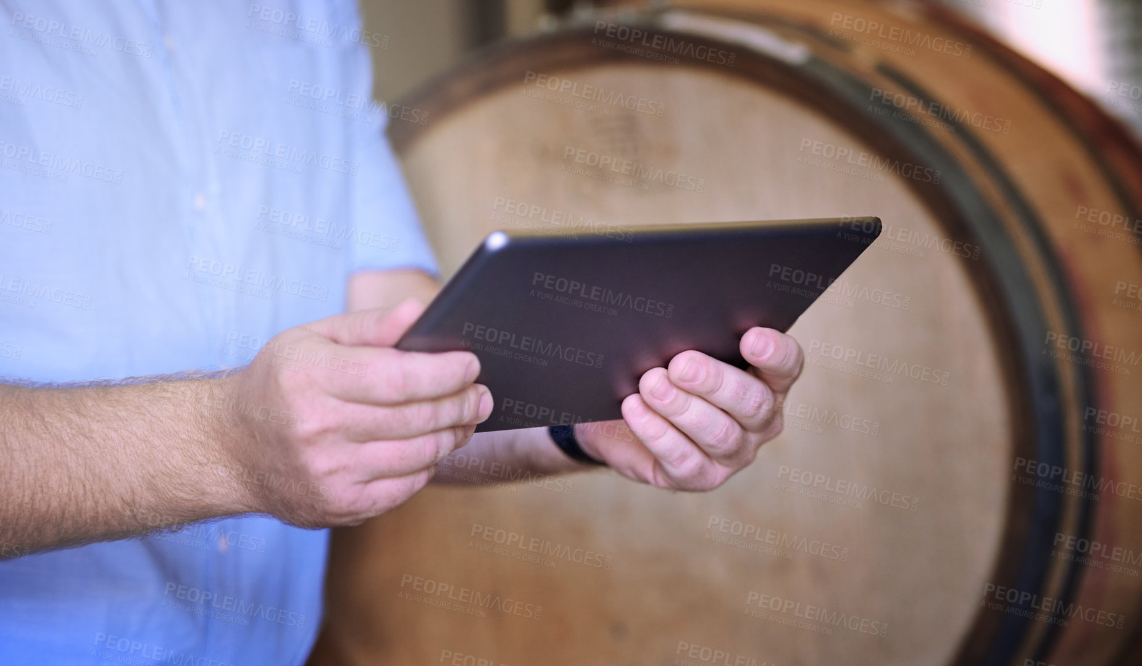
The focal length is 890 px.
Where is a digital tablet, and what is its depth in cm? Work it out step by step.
Location: (623, 306)
Edge pixels: (396, 347), (879, 230)
Span in pixels = sqrt((879 - 396)^2 + (347 - 230)^2) = 497 px
Actual span: about 22.0 cm
Depth = focal length * actual span / span in pixels = 890 * 22.0 / 497 = 39.4 cm
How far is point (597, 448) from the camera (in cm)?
54.9
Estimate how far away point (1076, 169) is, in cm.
56.9
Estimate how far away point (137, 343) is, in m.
0.521
